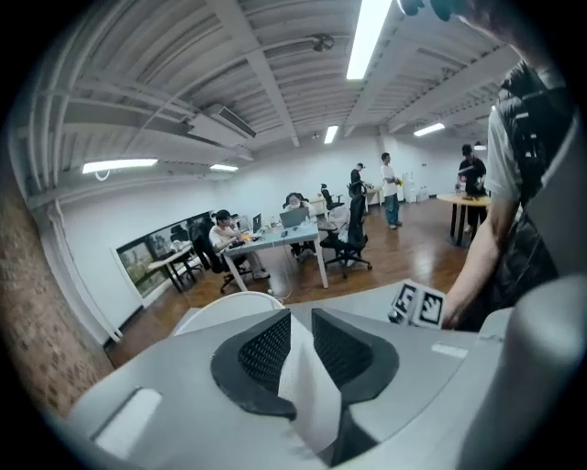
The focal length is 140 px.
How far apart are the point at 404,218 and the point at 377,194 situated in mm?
1727

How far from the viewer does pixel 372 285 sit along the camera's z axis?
148.9 centimetres

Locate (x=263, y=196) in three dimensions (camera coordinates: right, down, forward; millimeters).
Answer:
(-1155, -1368, 4573)

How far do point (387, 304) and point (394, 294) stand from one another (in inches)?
2.60

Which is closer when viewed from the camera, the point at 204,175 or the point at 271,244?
the point at 271,244

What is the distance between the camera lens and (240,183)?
4442 mm

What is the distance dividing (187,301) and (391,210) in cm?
435.9

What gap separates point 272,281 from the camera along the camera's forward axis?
2077 millimetres

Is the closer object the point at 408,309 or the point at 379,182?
the point at 408,309

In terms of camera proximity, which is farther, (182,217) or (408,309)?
(182,217)

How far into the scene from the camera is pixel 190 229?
1728 mm

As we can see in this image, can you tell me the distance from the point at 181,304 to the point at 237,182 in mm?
4016

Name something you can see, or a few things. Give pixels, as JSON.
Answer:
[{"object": "thin shade wall", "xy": [298, 380]}]

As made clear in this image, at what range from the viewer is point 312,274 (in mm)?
2018

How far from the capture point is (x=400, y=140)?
3606mm

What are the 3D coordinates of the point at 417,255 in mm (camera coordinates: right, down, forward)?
(1768, 277, 1657)

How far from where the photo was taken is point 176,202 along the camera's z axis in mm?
3072

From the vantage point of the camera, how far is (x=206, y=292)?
213.3 centimetres
